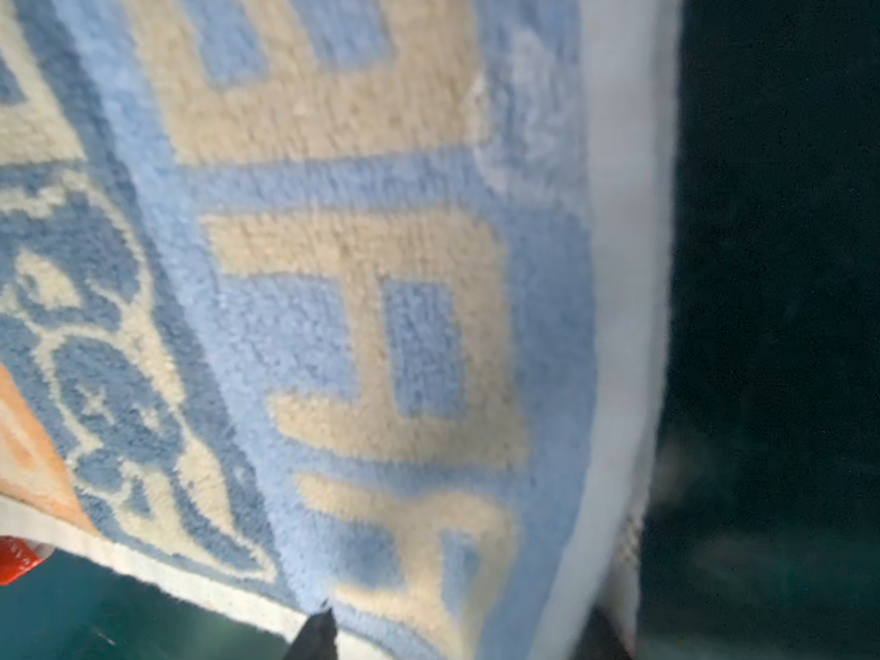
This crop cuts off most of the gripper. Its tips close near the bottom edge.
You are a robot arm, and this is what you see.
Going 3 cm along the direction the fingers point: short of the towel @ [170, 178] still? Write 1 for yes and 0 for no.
0

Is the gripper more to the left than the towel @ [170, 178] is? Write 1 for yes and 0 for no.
0

